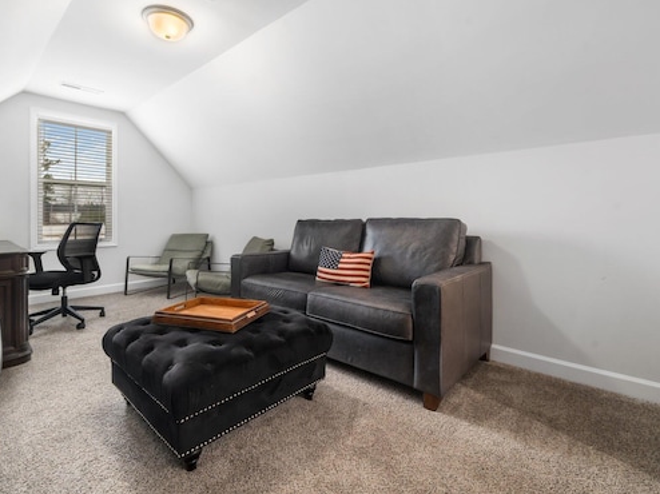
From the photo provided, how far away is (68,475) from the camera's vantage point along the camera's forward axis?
4.65 feet

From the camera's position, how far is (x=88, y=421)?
5.84 feet

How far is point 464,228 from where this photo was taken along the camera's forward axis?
8.52 ft

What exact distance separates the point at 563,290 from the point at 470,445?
4.19 feet

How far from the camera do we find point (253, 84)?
9.97 feet

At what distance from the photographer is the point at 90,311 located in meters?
3.69

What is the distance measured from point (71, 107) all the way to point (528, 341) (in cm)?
545

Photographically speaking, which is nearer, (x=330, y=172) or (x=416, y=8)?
(x=416, y=8)

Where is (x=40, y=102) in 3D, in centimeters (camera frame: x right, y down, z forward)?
(-345, -173, 384)

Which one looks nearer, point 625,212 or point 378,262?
point 625,212

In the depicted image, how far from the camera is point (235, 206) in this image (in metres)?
4.74

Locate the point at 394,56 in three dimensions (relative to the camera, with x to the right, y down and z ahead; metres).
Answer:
(0.44, -1.31, 2.28)

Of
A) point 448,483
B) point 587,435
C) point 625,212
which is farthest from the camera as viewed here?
point 625,212

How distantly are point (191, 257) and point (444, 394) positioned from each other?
3.81 m

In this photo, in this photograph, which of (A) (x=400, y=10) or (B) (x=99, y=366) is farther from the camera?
(B) (x=99, y=366)

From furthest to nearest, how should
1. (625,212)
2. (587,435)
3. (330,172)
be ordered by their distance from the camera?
1. (330,172)
2. (625,212)
3. (587,435)

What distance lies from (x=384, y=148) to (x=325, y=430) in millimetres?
2265

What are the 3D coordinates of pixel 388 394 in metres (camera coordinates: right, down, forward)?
(0.34, 0.86, 2.11)

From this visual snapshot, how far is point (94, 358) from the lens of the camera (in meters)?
2.52

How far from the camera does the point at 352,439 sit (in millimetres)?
1675

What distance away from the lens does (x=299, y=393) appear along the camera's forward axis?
1994 mm

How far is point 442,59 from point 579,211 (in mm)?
1310

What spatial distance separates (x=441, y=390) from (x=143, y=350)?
4.89ft
